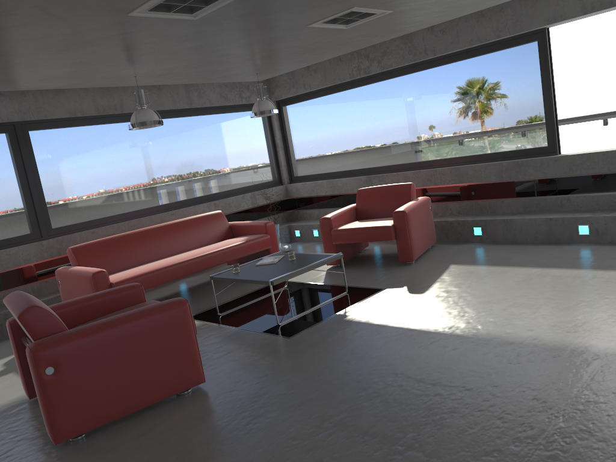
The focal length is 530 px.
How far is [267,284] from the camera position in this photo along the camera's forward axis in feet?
16.0

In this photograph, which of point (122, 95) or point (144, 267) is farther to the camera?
point (122, 95)

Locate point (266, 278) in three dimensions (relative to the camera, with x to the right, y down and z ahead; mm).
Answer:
(-387, 444, 5013)

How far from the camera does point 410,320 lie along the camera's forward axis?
4470 millimetres

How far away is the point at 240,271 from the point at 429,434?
10.3ft

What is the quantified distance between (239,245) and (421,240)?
2.27 metres

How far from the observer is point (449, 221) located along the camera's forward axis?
7085 millimetres

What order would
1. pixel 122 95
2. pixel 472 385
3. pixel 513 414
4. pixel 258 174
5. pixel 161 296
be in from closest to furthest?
1. pixel 513 414
2. pixel 472 385
3. pixel 161 296
4. pixel 122 95
5. pixel 258 174

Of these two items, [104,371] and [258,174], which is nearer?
[104,371]

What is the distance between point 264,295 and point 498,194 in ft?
10.9

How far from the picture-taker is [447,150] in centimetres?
751

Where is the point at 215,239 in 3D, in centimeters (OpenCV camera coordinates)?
(-130, 11, 746)

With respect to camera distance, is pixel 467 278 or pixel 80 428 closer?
pixel 80 428

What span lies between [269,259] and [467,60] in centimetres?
378

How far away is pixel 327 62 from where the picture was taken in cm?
837

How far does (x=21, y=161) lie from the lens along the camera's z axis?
21.7 feet

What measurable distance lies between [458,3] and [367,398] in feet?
12.4

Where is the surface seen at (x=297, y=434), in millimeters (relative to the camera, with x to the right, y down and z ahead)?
(-59, 1137, 2979)

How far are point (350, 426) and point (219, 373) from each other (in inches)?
55.1

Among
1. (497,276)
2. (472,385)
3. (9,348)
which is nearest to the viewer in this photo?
(472,385)

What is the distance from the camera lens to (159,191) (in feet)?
26.3

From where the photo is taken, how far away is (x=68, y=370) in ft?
10.7

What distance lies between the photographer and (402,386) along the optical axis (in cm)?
333
